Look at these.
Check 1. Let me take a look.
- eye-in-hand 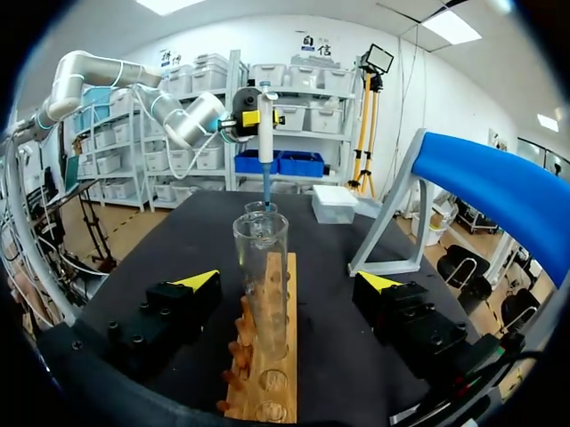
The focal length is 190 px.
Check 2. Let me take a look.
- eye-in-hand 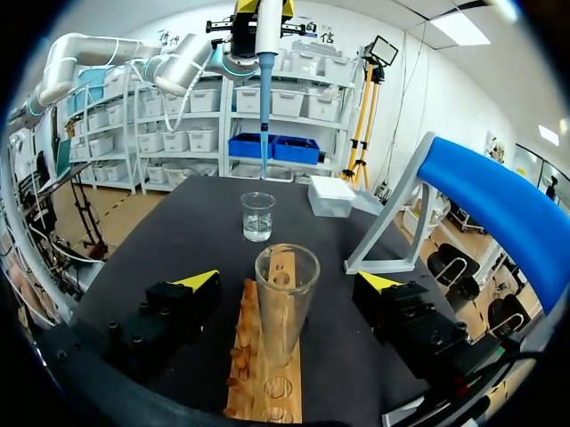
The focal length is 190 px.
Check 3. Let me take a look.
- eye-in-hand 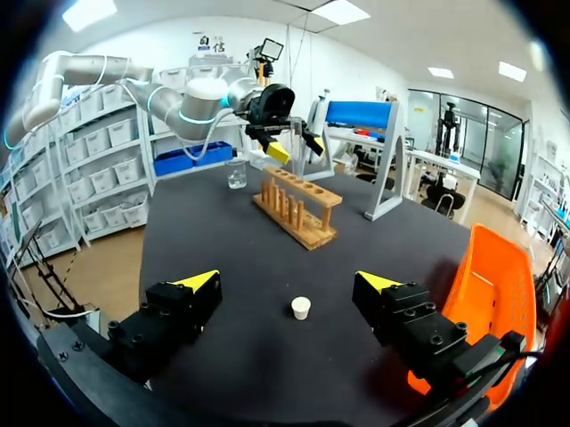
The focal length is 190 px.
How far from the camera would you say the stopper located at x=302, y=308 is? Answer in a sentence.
The stopper located at x=302, y=308 sits about 19.0 cm away.
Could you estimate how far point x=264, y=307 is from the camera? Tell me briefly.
Depth: 21.9 cm.
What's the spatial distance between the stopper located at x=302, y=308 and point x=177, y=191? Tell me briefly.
Best guess: 58.1 cm.
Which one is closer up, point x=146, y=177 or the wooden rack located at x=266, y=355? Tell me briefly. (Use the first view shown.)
Closer: the wooden rack located at x=266, y=355
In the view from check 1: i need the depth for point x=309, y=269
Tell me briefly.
Maybe 33.6 cm.
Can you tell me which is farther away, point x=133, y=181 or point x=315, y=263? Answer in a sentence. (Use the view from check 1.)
Point x=133, y=181 is the farther one.
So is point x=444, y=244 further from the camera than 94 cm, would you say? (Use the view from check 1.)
yes
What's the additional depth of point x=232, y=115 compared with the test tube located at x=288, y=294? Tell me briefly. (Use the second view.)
About 145.7 cm further away.
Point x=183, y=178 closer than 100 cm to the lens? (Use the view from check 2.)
no
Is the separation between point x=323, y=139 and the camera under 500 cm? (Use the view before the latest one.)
yes
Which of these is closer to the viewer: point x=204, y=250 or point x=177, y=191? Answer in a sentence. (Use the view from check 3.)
It looks like point x=204, y=250 is nearer.
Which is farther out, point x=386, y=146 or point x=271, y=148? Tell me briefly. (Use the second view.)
Point x=386, y=146, I'd say.
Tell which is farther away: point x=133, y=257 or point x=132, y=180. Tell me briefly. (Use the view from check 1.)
Point x=132, y=180.
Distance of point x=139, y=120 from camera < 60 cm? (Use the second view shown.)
no
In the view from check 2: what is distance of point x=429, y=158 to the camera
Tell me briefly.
20.2 cm from the camera.
